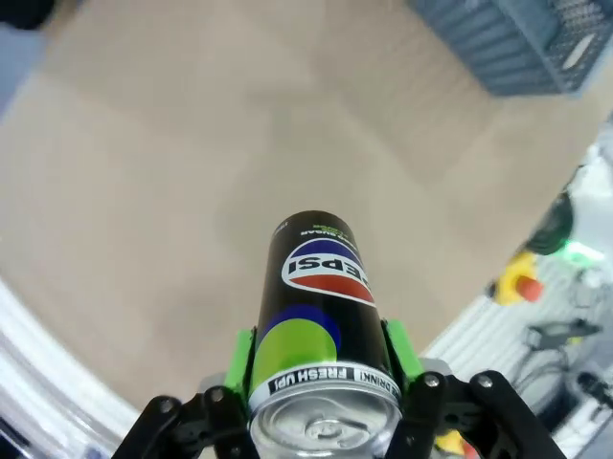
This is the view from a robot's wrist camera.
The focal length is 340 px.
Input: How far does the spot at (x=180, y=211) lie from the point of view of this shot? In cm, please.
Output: 33.4
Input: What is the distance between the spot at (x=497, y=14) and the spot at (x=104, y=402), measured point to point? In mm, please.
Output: 617
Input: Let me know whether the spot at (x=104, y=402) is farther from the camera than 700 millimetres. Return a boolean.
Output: false
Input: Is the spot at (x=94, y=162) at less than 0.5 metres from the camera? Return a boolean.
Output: true
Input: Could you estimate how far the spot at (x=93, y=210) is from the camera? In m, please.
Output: 0.320
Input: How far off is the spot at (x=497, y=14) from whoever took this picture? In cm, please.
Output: 22.4
